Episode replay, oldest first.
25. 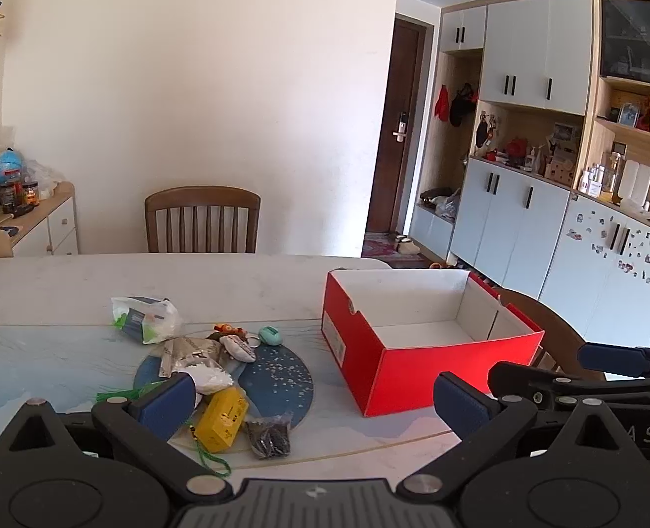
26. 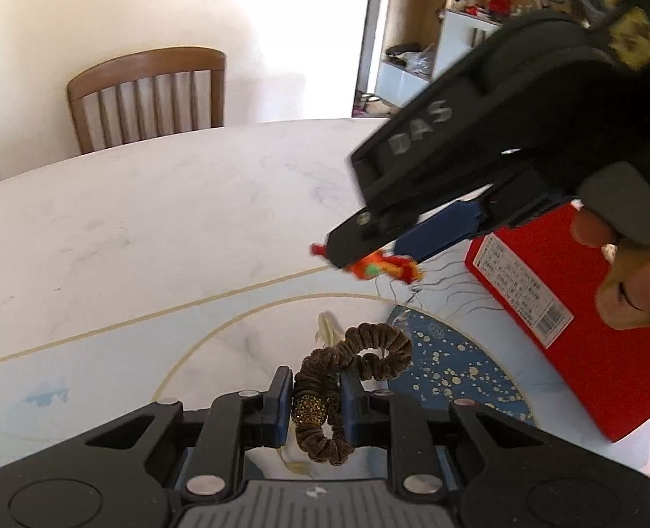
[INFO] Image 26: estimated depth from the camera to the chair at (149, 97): 0.895 metres
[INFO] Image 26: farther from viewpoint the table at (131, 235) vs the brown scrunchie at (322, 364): the table
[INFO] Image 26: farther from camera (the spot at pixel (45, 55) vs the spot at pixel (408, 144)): the spot at pixel (45, 55)
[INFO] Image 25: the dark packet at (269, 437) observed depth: 0.358 metres
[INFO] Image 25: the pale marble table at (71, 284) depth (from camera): 0.630 metres
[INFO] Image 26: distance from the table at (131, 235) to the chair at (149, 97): 0.827 metres
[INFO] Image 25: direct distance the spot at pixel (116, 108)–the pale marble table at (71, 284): 0.883 metres
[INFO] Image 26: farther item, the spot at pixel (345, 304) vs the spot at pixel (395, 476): the spot at pixel (345, 304)
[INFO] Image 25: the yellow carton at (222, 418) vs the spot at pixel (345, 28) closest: the yellow carton at (222, 418)
